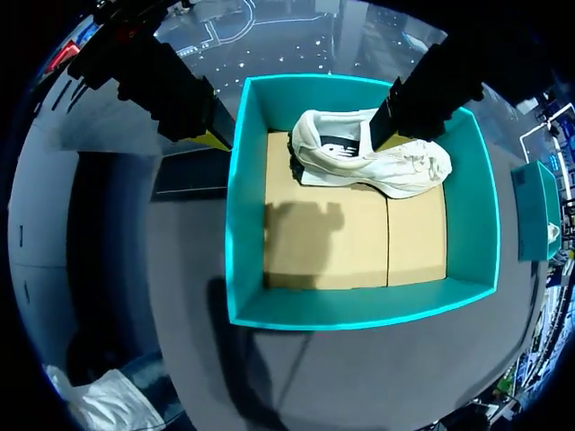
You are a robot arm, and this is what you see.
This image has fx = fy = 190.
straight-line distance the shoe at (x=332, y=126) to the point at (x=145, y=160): 446 millimeters.
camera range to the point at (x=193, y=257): 320 millimeters.
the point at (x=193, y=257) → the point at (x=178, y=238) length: 52 millimeters.
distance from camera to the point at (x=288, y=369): 280 millimeters.
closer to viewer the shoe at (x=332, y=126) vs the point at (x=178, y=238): The shoe at (x=332, y=126).
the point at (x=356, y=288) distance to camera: 290 millimeters.
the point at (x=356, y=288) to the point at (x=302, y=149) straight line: 234 millimeters.
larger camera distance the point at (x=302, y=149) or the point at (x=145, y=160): The point at (x=145, y=160).
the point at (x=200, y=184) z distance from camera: 337 millimeters.
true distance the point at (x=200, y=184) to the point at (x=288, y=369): 403 millimeters.
